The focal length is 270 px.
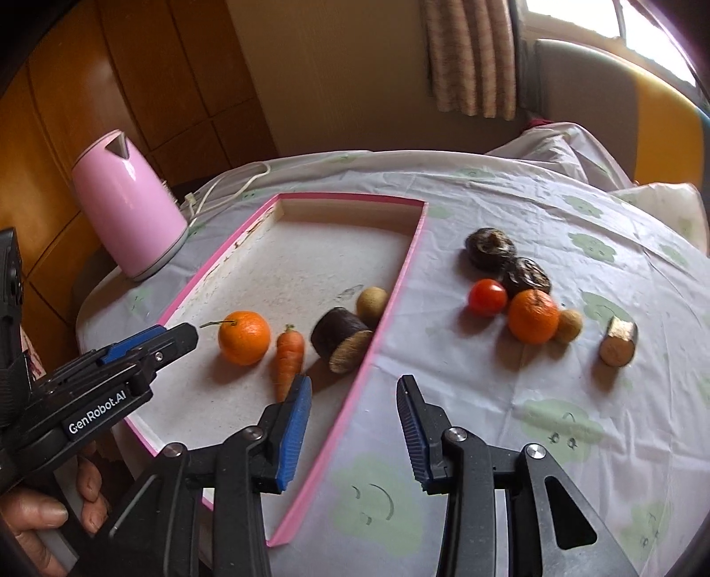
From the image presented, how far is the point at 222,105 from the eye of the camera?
1.033m

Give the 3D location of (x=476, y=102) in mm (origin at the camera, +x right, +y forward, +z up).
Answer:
(437, 684, 734)

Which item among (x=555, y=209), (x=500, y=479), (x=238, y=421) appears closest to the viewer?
(x=500, y=479)

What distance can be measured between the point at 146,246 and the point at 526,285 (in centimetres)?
47.2

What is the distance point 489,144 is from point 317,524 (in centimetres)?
124.5

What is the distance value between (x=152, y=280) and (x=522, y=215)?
1.673 feet

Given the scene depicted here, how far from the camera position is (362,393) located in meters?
0.171

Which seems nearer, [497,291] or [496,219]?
[497,291]

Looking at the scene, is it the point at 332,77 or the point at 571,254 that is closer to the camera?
the point at 571,254

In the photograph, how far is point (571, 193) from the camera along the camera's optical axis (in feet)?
0.888

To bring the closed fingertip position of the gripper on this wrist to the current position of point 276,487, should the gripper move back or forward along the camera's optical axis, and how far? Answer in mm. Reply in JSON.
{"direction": "back", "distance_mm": 67}

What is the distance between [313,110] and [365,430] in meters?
1.556

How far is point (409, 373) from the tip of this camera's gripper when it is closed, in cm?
5.9

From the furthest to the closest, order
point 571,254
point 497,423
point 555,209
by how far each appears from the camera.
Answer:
1. point 555,209
2. point 571,254
3. point 497,423

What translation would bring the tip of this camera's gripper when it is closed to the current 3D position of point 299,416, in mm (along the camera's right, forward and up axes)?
(-21, -35, -3)

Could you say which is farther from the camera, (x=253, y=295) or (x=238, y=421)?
(x=253, y=295)

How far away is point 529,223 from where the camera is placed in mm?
248

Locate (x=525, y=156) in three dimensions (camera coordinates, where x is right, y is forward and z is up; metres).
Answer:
(0.428, 0.497, 0.381)

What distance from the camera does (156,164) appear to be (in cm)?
85.5

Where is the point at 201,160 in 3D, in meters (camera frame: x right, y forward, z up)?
(-0.763, 1.068, 0.751)

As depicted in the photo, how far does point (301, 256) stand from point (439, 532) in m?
0.257

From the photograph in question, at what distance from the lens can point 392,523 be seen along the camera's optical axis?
0.114 m

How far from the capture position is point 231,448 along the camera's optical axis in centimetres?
6.8

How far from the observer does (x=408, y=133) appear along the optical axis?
41.51 inches

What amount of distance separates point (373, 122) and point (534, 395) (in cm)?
135.4

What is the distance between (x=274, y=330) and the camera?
21.3cm

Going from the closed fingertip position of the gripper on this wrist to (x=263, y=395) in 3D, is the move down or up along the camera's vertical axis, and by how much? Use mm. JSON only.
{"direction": "down", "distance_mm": 23}
